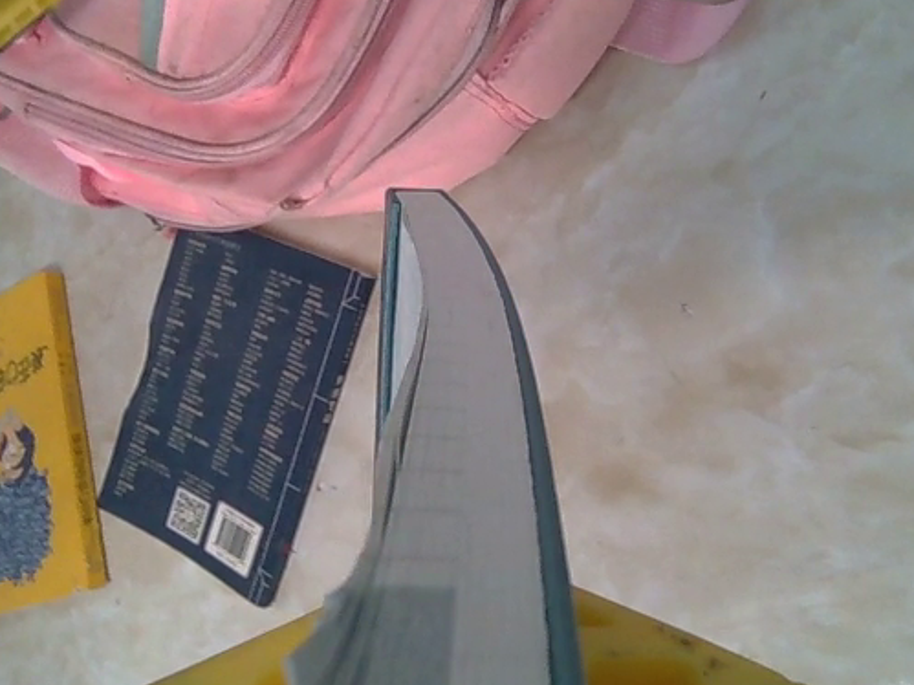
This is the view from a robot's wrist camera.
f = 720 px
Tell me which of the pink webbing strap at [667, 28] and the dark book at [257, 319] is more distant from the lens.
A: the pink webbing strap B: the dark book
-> B: the dark book
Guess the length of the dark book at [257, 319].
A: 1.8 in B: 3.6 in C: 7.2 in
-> C: 7.2 in
